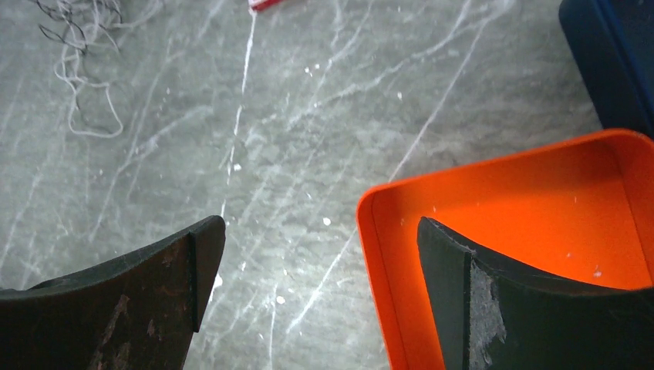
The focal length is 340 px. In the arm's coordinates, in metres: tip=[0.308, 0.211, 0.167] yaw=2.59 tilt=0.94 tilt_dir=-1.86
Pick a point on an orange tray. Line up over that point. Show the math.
Orange tray: pixel (557, 198)
Going straight down, the gripper lands at: (388, 208)
Offset right in the picture ≈ 0.129 m
Offset up in the picture ≈ 0.009 m
Picture right, in the arm's axes = (cos(yaw), sin(yaw)) = (cos(2.59), sin(2.59)) = (-0.852, 0.524)
Picture up, in the arm's axes = (-sin(yaw), cos(yaw)) = (-0.524, -0.852)
Move = offset right × picture right + offset up × picture up = 0.129 × (-0.852, 0.524) + 0.009 × (-0.524, -0.852) = (-0.115, 0.060) m
New position = tip + move = (0.308, 0.211) + (-0.115, 0.060) = (0.193, 0.271) m
Length of the move = √((-0.115)² + 0.060²) = 0.130 m
Lined up already (within 0.02 m)? 0.130 ≥ 0.02, so no
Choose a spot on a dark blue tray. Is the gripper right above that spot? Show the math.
Dark blue tray: pixel (607, 26)
Going straight down, the gripper lands at: (388, 208)
Offset right in the picture ≈ 0.143 m
Offset up in the picture ≈ 0.113 m
Picture right, in the arm's axes = (cos(yaw), sin(yaw)) = (cos(2.59), sin(2.59)) = (-0.852, 0.524)
Picture up, in the arm's axes = (-sin(yaw), cos(yaw)) = (-0.524, -0.852)
Move = offset right × picture right + offset up × picture up = 0.143 × (-0.852, 0.524) + 0.113 × (-0.524, -0.852) = (-0.181, -0.021) m
New position = tip + move = (0.308, 0.211) + (-0.181, -0.021) = (0.127, 0.190) m
Length of the move = √((-0.181)² + (-0.021)²) = 0.182 m
Lined up (within 0.02 m)? 0.182 ≥ 0.02, so no
